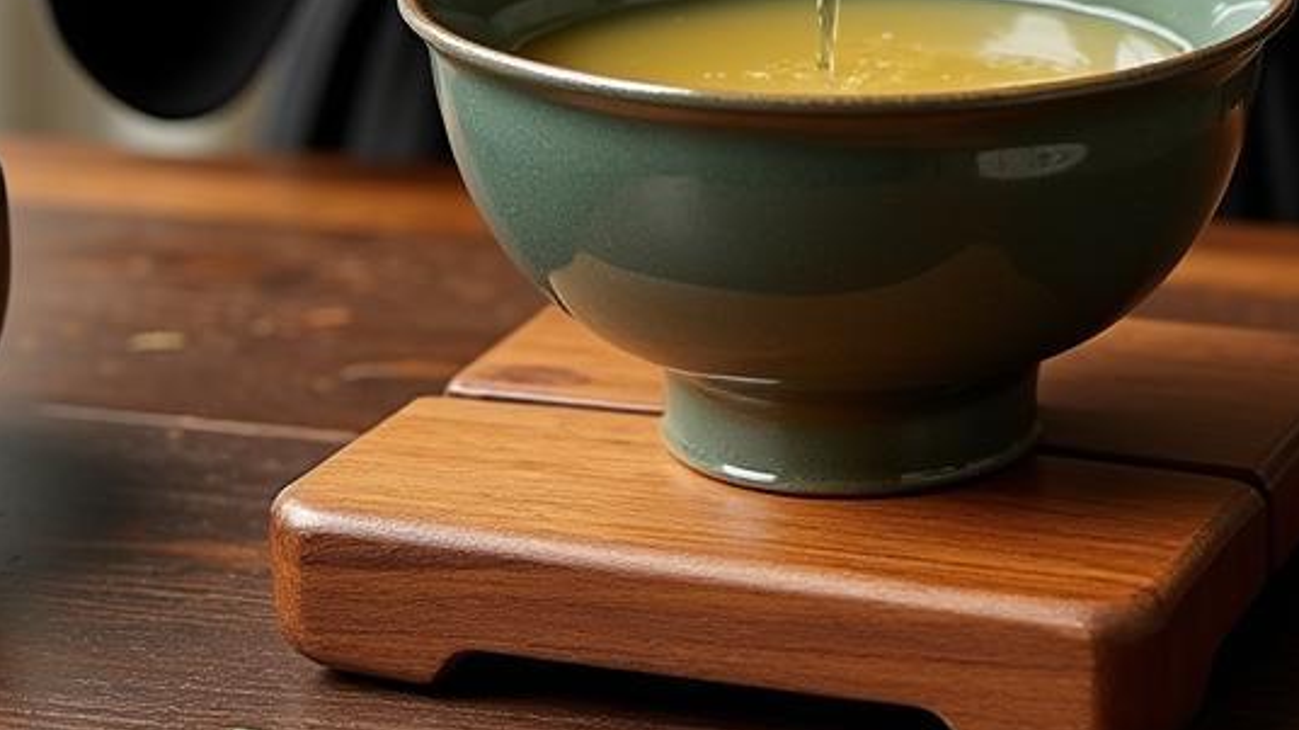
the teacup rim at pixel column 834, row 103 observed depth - 0.690 m.
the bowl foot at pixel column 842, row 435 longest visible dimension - 0.053 m.
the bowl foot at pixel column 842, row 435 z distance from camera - 0.733 m.
